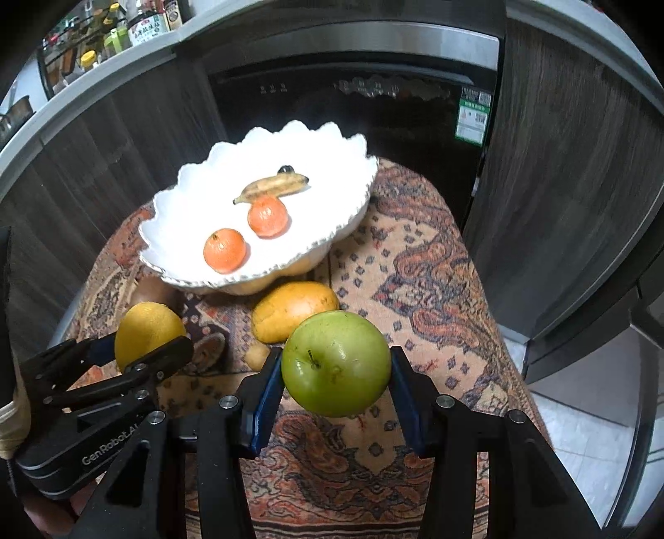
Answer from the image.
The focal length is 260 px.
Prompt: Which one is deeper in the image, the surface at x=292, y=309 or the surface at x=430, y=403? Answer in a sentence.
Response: Between the surface at x=430, y=403 and the surface at x=292, y=309, the object deeper in the scene is the surface at x=292, y=309.

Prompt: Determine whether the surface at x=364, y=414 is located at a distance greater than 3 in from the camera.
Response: yes

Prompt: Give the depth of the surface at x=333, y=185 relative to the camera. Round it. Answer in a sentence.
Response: Seen from the camera, the surface at x=333, y=185 lies at a depth of 12 in.

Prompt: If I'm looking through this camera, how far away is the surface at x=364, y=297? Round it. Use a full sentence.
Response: The camera's distance to the surface at x=364, y=297 comes out to 9 in.

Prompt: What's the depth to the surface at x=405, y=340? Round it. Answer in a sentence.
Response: The surface at x=405, y=340 appears at a camera distance of 8 in.

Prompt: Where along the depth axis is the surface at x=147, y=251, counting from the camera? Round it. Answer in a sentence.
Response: The range from the camera to the surface at x=147, y=251 is 9 in.

